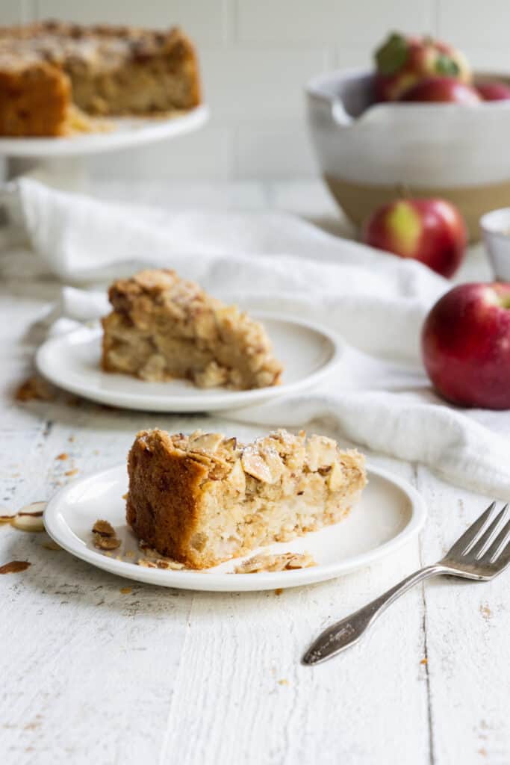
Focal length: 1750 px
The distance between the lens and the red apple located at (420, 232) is 1260 millimeters.
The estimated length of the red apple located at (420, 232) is 72 millimeters.
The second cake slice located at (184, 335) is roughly 56 millimeters across.
